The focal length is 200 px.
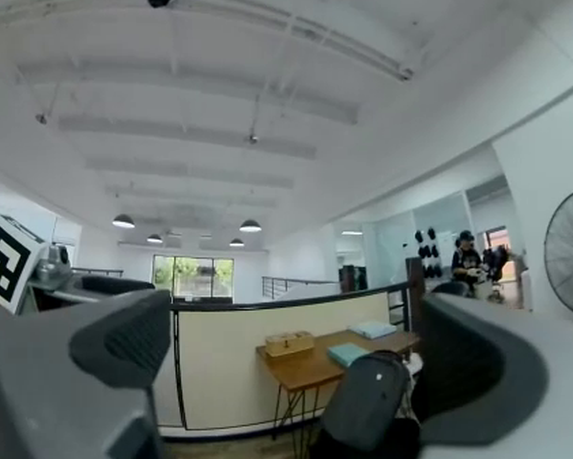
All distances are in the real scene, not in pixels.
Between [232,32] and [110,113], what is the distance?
2765 mm

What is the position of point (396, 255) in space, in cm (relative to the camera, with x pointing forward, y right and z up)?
(468.9, 266.1, -69.5)

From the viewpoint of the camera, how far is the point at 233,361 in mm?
1349

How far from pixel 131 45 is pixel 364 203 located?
386.2cm

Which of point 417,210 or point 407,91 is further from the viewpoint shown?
point 417,210

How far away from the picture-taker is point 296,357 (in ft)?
3.97

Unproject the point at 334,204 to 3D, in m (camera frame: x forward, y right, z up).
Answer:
(3.771, 0.895, 0.446)

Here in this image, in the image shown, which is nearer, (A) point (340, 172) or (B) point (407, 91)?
(B) point (407, 91)

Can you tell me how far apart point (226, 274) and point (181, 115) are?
478.9 centimetres

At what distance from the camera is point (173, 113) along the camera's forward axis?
2.88m

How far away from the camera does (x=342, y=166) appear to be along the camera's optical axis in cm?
350.3

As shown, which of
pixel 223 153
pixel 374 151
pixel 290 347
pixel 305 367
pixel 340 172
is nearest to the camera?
pixel 305 367

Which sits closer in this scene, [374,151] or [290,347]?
[290,347]

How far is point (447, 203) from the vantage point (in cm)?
341.3

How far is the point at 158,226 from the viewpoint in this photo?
21.684 ft

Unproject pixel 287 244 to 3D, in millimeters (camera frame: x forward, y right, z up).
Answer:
(6087, 39, -446)

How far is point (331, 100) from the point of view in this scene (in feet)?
8.91

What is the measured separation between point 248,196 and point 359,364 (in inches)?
225.49

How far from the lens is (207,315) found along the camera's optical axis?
134.8 centimetres

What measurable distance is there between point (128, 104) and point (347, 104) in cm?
364.2

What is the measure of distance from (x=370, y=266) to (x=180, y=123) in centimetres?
535.4

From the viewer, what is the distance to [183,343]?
1260mm

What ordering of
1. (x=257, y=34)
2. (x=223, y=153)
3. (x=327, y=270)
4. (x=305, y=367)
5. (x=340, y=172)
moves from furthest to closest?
(x=327, y=270)
(x=223, y=153)
(x=340, y=172)
(x=257, y=34)
(x=305, y=367)
